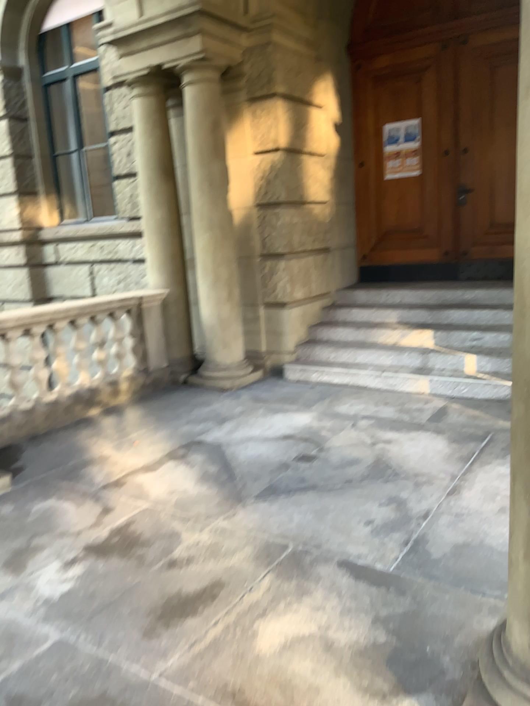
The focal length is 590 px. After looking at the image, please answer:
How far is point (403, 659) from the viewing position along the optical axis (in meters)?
2.06

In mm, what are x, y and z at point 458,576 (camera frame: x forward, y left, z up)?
(2498, -823, -979)

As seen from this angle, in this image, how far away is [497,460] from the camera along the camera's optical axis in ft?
12.0

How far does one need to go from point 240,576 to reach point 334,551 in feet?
1.52

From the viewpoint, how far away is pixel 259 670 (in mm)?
2057

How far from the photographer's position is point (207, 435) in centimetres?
449

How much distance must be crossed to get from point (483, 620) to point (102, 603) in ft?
5.03

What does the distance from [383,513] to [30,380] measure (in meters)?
3.27

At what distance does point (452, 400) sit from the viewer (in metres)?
4.91

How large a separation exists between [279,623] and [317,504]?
100cm

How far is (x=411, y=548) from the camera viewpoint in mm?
2748

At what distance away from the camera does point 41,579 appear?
2.72 meters

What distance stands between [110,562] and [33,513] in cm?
83

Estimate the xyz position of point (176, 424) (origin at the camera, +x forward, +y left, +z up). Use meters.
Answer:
(4.79, 0.71, -0.65)

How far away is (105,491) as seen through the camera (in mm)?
3609

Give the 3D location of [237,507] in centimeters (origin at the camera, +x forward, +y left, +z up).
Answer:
(328, 15, -90)

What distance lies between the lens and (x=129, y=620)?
2.38m
